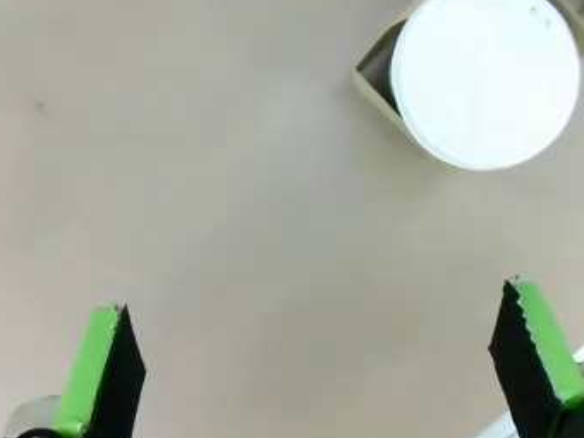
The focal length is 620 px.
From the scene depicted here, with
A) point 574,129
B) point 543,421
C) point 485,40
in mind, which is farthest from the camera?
point 574,129

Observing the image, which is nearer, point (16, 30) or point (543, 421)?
point (543, 421)

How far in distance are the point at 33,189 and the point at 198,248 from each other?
0.476ft

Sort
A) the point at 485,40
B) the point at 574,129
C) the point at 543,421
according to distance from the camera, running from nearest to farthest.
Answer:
the point at 543,421 < the point at 485,40 < the point at 574,129

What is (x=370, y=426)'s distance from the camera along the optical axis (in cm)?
48.2

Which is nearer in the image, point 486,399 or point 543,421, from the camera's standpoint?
point 543,421

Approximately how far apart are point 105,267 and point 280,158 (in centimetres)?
16.4

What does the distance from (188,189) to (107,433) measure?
0.37 m

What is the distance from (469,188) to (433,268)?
0.07m

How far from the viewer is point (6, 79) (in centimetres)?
46.6

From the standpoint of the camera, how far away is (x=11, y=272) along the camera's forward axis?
488 millimetres

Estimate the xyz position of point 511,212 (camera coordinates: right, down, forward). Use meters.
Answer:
(0.165, -0.003, 0.451)

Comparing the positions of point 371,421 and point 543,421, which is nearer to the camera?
point 543,421

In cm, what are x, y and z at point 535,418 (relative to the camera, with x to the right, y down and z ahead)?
(4.6, 3.9, 11.0)

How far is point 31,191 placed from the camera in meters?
0.48

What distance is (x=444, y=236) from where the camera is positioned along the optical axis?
45.7 cm

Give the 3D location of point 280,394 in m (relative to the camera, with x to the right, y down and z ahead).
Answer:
(-0.008, 0.140, 0.484)

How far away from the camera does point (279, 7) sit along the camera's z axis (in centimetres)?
44.4

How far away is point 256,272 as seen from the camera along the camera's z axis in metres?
0.47

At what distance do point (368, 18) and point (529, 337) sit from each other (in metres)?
0.37

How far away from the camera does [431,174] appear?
452mm

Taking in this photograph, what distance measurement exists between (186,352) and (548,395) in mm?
410

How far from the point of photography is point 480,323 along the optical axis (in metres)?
0.46
